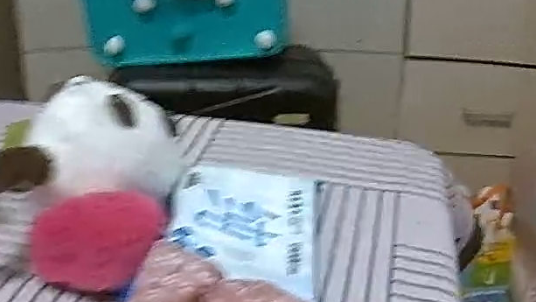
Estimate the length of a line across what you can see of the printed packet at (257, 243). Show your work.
Real size ≈ 6.7 cm
Endpoints: (169, 230), (318, 252)
Apparent size = √((318 - 169)² + (252 - 230)²) = 151 px
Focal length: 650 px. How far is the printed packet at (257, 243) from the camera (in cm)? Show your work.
Distance from the camera = focal length · real size / apparent size = 650 · 6.7 / 151 = 28.8 cm
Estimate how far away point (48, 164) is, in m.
0.286
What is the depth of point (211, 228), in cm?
29.5
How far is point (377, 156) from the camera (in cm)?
40.5
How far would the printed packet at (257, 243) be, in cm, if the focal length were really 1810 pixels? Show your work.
Distance from the camera = focal length · real size / apparent size = 1810 · 6.7 / 151 = 80.3 cm
